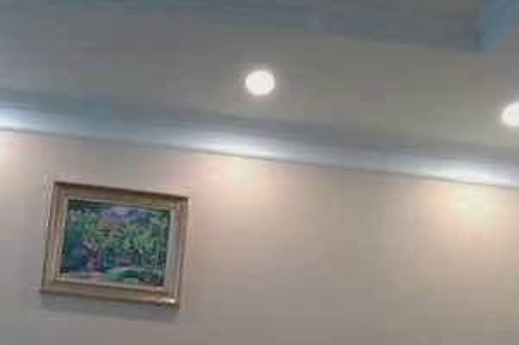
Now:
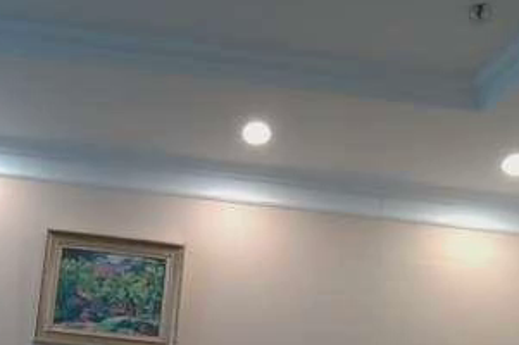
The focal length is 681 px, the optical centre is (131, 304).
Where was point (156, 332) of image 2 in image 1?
[160, 281]
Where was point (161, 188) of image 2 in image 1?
[165, 142]
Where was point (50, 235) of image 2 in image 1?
[57, 187]
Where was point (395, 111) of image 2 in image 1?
[397, 55]
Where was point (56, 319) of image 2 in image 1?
[62, 269]
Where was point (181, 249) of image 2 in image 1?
[186, 200]
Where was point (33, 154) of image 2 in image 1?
[39, 108]
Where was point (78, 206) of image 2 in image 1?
[84, 159]
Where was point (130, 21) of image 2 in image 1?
out of view
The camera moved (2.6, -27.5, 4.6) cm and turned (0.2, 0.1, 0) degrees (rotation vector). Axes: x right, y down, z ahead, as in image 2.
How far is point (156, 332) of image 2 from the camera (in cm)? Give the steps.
In image 1: (160, 281)
Lens distortion: small
Corrected for the turn = (160, 281) rotated by (-0.2, -0.1, 0) degrees = (159, 283)
Disparity in y = 283 - 332 = -49 px
Pixels from centre = 283 - 304 = -21 px
Depth = (focal length * move down - pixels from centre * move ahead) / disparity = (681 * (-27.5) - (-21) * 4.6) / (-49) = (-18727.5 - (-96.6)) / (-49) = -18630.9 / (-49) = 380.2 cm
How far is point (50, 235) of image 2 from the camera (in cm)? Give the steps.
In image 1: (57, 187)
Lens distortion: small
Corrected for the turn = (57, 187) rotated by (-0.2, -0.1, 0) degrees = (56, 189)
Disparity in y = 189 - 235 = -46 px
Pixels from centre = 189 - 304 = -115 px
Depth = (focal length * move down - pixels from centre * move ahead) / disparity = (681 * (-27.5) - (-115) * 4.6) / (-46) = (-18727.5 - (-529)) / (-46) = -18198.5 / (-46) = 395.6 cm
